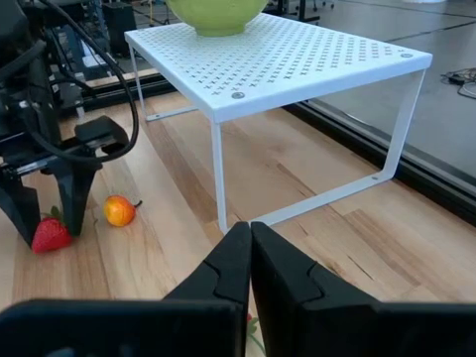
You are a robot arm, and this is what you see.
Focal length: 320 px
Operator question: is the small round orange fruit at [118, 210] to the gripper's left in this view?
A) No B) Yes
B)
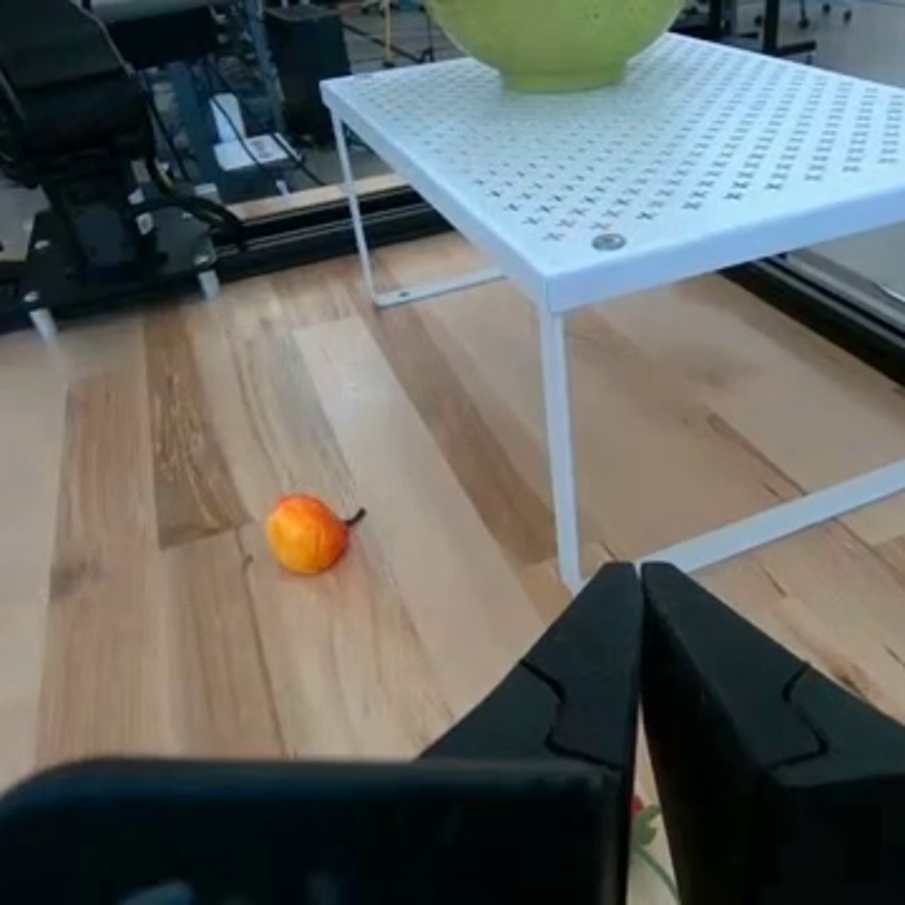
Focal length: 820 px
Operator question: is the lone small orange fruit at [302, 534] to the gripper's left in this view?
A) Yes B) No
A)
